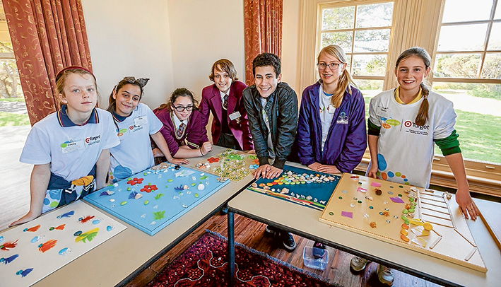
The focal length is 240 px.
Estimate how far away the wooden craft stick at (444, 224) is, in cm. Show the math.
Opposite edges: (423, 220), (453, 226)
True size ≈ 12.9 cm
Size in the image = √((453 − 423)² + (226 − 220)²) = 31 px
Distance from the camera = focal length × true size / size in the image = 240 × 12.9 / 31 = 99.9 cm
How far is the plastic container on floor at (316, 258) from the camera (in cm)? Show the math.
Opposite edges: (302, 258), (328, 258)
True size ≈ 19.9 cm
Size in the image = 328 − 302 = 26 px
Distance from the camera = focal length × true size / size in the image = 240 × 19.9 / 26 = 183.7 cm
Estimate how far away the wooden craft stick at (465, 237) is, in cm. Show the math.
Opposite edges: (455, 228), (476, 247)
True size ≈ 11.0 cm
Size in the image = √((476 − 455)² + (247 − 228)²) = 28 px
Distance from the camera = focal length × true size / size in the image = 240 × 11.0 / 28 = 94.3 cm
